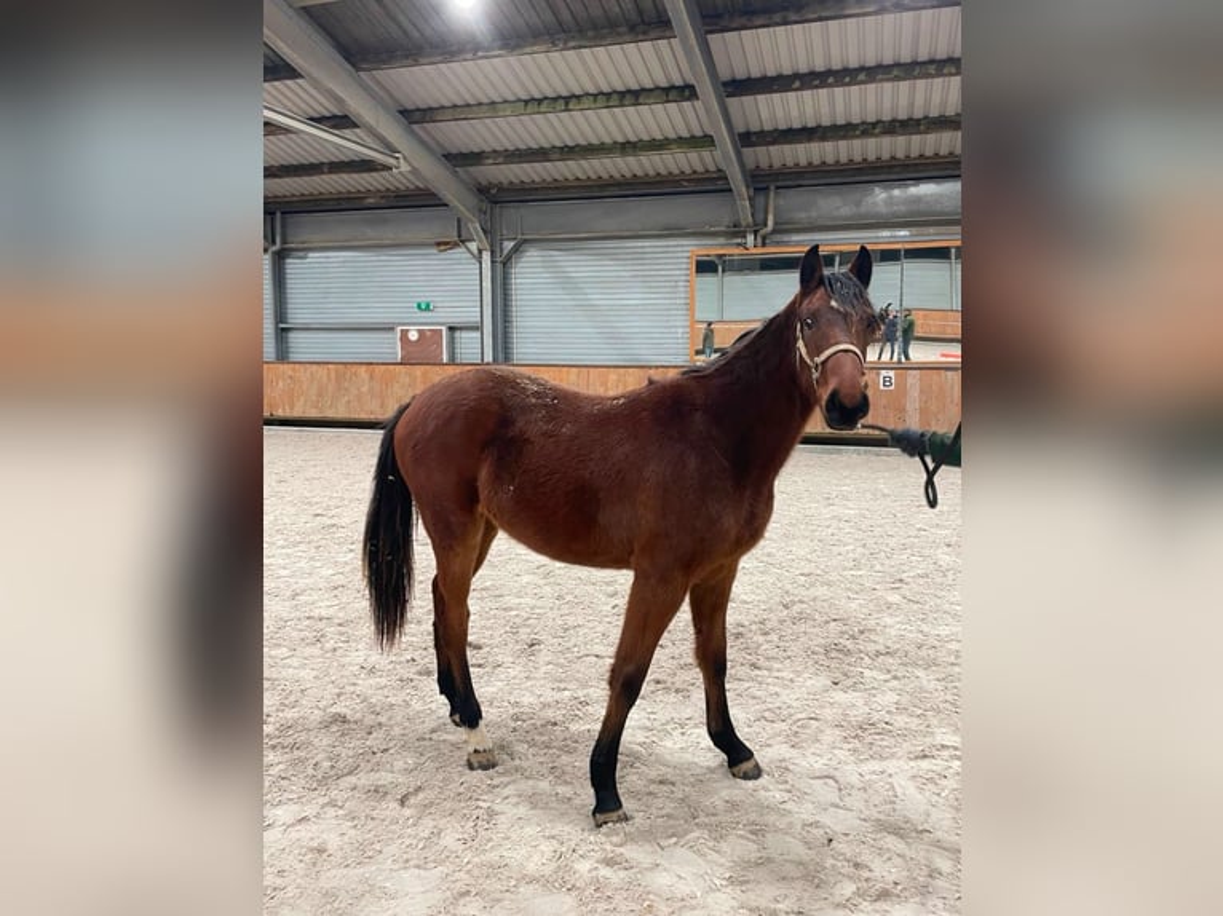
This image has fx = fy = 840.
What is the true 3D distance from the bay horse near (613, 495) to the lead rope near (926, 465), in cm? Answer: 95.5 cm.
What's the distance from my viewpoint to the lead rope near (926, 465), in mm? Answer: 2399 mm.
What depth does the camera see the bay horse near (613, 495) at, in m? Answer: 2.718 m.
